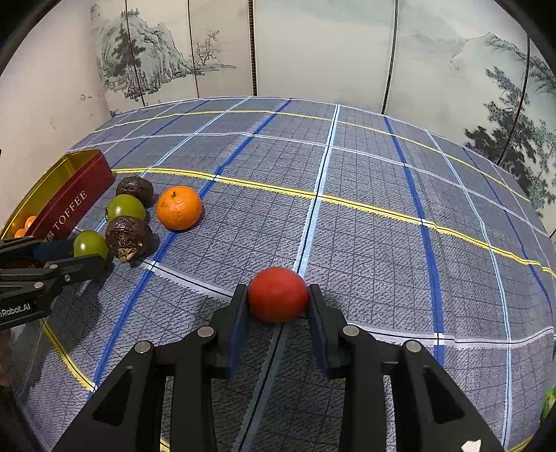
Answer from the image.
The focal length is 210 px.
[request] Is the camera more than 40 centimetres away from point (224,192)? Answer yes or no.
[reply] no
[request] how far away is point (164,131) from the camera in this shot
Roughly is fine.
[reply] I'd say 32 centimetres.
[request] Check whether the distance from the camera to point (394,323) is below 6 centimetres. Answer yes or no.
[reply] no
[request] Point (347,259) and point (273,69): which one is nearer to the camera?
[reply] Point (347,259), it seems.
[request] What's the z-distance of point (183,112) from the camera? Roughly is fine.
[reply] Looks like 39 centimetres.
